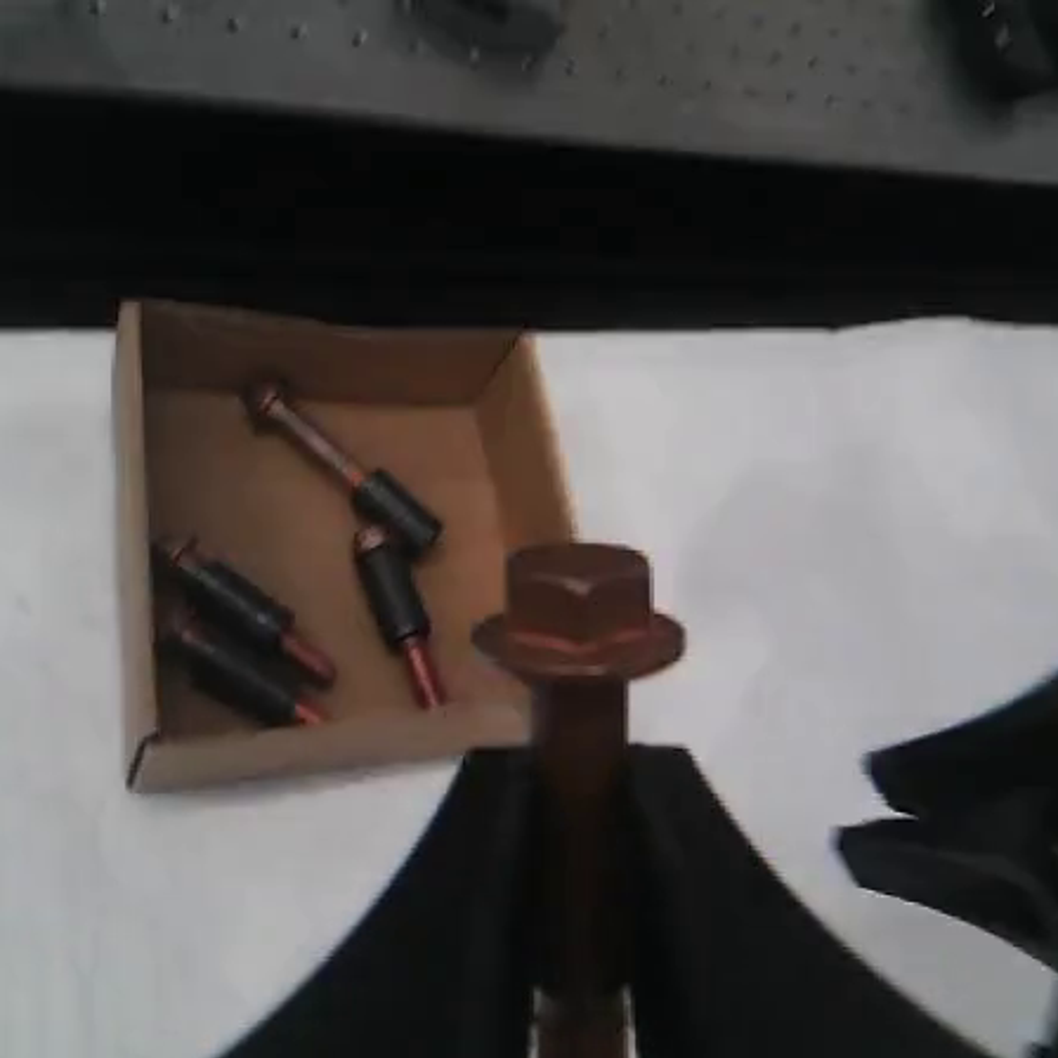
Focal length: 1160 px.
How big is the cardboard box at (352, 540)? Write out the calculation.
True size ≈ 15.2 cm
Endpoints: (118, 547), (571, 535)
Size in the image = √((571 - 118)² + (547 - 535)²) = 453 px
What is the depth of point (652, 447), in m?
0.522
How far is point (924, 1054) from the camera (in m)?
0.066
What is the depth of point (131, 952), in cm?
35.1
